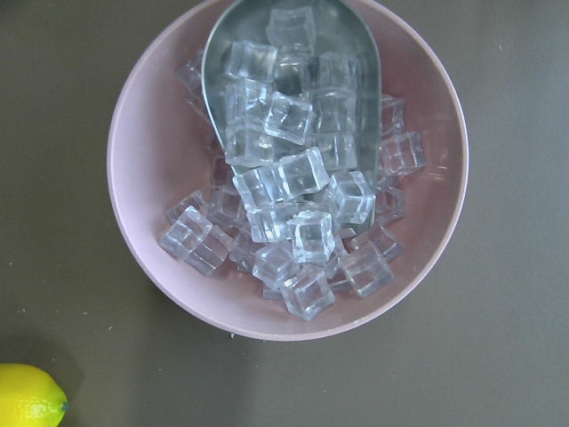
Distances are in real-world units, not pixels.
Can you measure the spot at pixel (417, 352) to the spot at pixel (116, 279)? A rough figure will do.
approx. 25 centimetres
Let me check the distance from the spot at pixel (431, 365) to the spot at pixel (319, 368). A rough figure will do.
approx. 9 centimetres
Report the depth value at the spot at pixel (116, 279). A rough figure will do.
approx. 33 centimetres
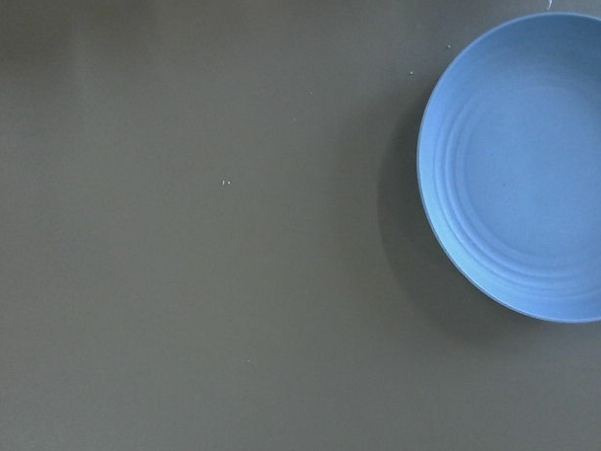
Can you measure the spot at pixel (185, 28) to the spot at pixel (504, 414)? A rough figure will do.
approx. 38 centimetres
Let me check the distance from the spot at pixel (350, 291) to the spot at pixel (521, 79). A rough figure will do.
approx. 21 centimetres
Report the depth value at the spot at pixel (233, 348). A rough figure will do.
approx. 34 centimetres
